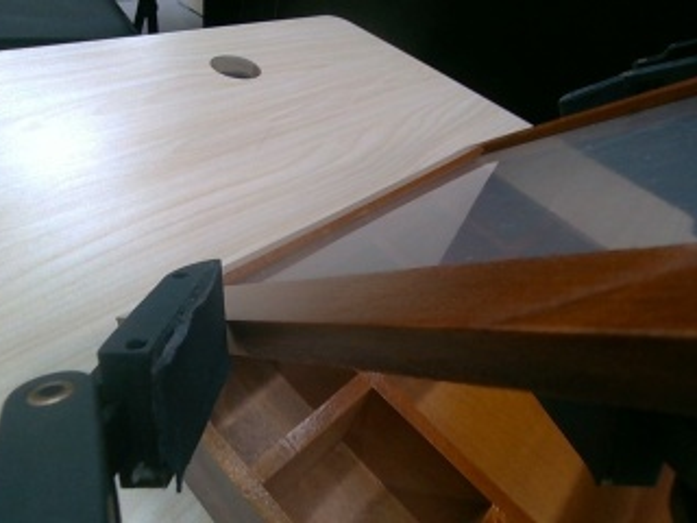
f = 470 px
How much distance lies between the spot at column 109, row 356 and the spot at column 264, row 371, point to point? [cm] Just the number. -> 17.0
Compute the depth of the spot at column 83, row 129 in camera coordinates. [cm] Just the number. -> 32.8
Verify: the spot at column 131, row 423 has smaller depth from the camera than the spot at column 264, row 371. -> Yep
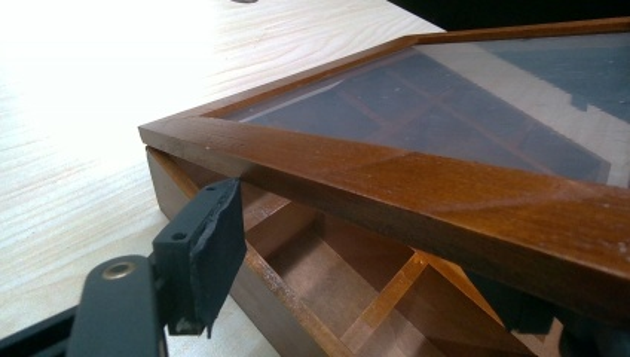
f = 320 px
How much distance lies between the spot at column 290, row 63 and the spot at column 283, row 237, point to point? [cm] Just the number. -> 22.5
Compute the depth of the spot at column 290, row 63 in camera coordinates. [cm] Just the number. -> 34.6
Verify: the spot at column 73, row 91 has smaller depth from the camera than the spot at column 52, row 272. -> Nope
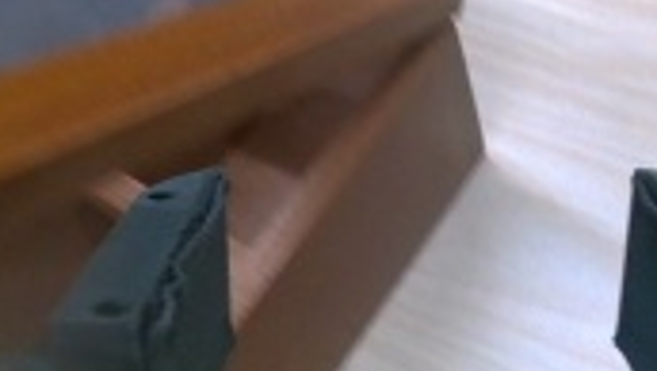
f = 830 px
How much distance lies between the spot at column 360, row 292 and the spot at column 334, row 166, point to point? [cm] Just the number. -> 3.5
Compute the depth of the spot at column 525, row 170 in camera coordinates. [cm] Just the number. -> 21.0
